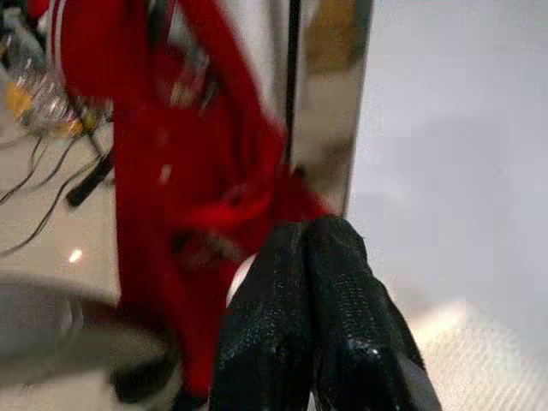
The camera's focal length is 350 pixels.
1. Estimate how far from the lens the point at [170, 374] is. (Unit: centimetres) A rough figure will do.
55 cm.
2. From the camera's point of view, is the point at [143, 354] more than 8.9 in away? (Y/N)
Y
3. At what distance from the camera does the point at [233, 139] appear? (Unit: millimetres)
The camera is 374 mm from the point at [233, 139].
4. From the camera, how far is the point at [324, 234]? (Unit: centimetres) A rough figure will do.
8 cm.
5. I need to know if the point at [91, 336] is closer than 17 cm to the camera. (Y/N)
N
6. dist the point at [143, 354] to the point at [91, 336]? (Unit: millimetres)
Around 123 mm, point to point.
